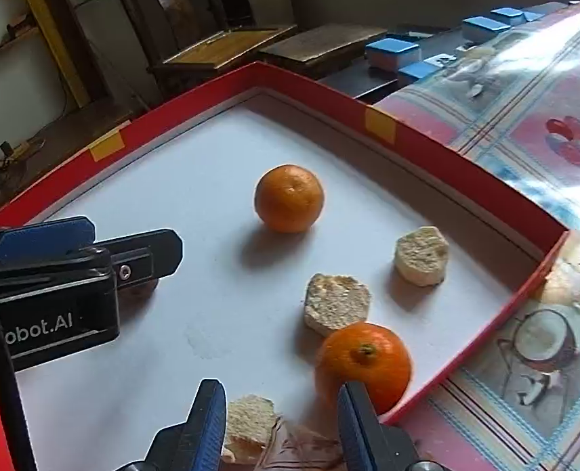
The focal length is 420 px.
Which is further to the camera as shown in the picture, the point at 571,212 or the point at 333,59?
the point at 333,59

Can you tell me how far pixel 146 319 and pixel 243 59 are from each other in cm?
127.7

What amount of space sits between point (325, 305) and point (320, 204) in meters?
0.056

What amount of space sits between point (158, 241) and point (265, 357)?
0.064 metres

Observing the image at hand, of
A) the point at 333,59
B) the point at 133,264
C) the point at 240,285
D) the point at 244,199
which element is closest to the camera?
the point at 133,264

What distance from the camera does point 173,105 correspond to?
29.4cm

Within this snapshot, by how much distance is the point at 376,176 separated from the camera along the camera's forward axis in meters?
0.235

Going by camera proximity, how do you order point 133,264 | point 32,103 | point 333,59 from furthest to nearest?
point 32,103
point 333,59
point 133,264

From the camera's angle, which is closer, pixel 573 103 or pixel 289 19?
pixel 573 103

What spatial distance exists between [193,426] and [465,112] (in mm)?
255

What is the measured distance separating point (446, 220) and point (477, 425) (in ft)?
0.345

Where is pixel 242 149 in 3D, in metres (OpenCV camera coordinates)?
(-0.032, -0.059, 0.277)

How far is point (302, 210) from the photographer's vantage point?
195mm

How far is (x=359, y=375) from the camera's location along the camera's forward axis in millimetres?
126

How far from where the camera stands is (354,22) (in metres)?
1.631

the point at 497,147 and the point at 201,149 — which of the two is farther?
the point at 201,149

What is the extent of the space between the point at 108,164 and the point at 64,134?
1.589 meters

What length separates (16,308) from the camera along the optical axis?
8.0 centimetres

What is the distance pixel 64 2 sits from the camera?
1.398 meters

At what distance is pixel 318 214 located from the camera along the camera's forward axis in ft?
0.663

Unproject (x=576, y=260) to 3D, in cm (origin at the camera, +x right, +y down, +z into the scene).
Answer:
(14.7, 0.8, 17.8)

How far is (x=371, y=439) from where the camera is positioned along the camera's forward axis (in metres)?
0.085

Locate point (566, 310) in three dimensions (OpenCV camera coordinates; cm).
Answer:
(12.8, 3.0, 16.1)
